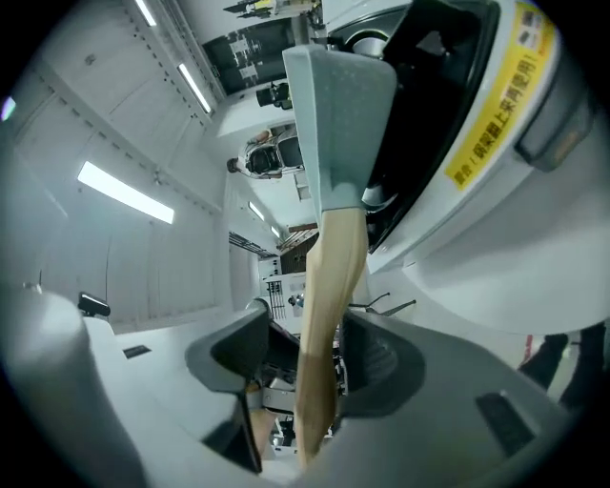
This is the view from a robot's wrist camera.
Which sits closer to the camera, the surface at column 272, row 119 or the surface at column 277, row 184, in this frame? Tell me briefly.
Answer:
It looks like the surface at column 272, row 119 is nearer.
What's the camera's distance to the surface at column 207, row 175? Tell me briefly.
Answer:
Somewhere near 8.4 ft.
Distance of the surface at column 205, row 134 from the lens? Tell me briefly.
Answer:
The depth is 7.7 ft.
